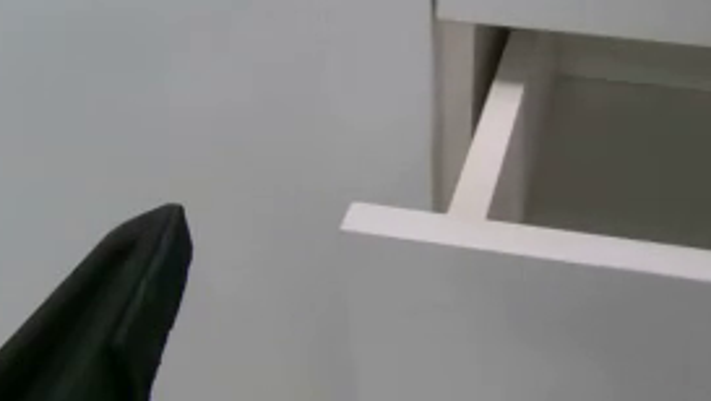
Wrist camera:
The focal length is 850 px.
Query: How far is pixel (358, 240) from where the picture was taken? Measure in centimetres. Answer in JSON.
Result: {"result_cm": 32.8}
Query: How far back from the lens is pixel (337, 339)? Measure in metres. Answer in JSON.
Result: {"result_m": 0.610}
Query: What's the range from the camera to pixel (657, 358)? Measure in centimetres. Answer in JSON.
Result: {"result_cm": 31.6}
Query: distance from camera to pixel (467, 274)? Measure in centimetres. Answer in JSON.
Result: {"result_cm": 32.1}
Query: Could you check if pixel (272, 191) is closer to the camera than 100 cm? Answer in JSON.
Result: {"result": true}
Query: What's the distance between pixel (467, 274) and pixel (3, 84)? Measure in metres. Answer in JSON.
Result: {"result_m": 0.363}
